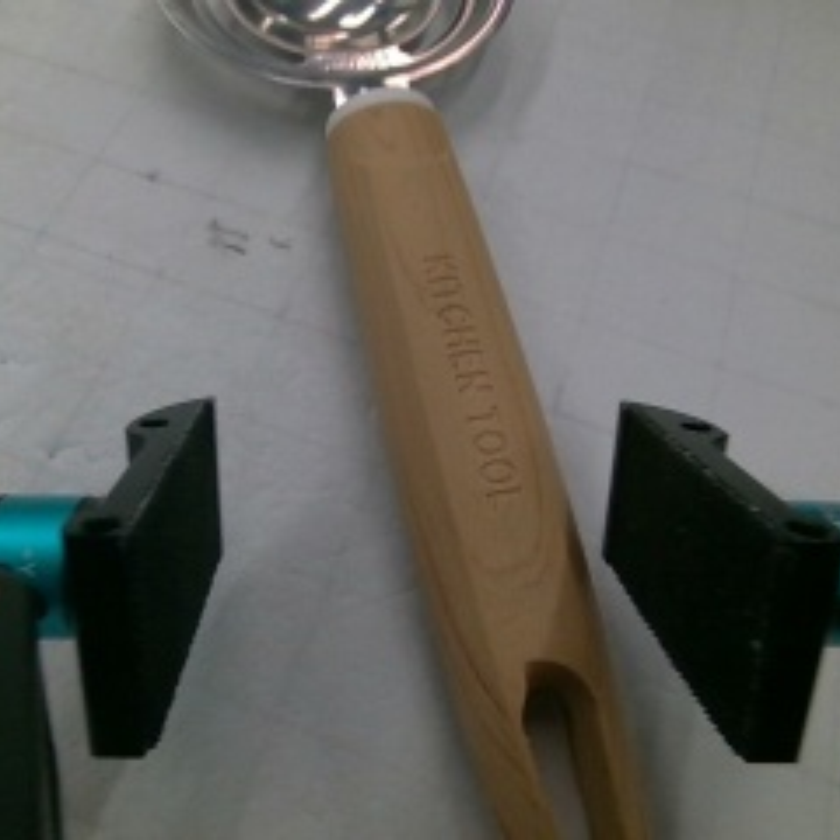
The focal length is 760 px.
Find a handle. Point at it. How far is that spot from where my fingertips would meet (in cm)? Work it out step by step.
Where the fingertips would meet: pixel (408, 470), depth ~ 11.4 cm
Handle: pixel (498, 554), depth ~ 9.7 cm
Forward = object depth - fingertip depth = 9.7 - 11.4 = -1.7 cm
Right of the fingertips ~ 1.0 cm
Down from the fingertips ~ 1.0 cm
Distance = sqrt(forward**2 + right**2 + down**2) = sqrt((-1.7)**2 + 1.0**2 + 1.0**2) = 2.2 cm
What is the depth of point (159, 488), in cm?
7.4
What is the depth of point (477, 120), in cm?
15.4
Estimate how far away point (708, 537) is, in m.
0.076
